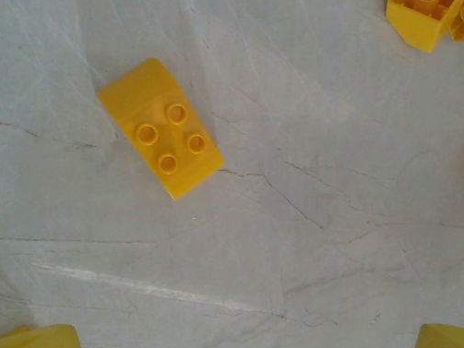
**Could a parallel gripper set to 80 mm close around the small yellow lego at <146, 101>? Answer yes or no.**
Yes.

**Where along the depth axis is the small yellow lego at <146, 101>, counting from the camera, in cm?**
Looks like 15.7 cm.

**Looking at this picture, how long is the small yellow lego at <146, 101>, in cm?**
I'd put the small yellow lego at <146, 101> at 6.0 cm.

